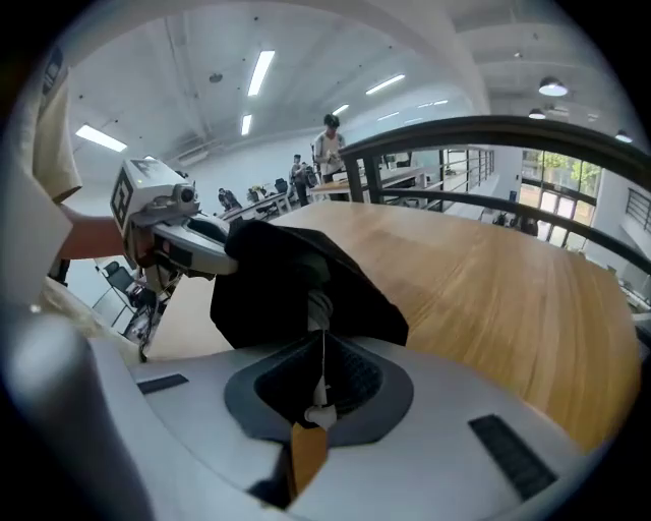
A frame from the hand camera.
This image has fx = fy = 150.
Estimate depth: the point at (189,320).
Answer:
10.1 in
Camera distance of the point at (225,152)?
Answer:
169.7 in
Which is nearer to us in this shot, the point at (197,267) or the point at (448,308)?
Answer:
The point at (197,267)
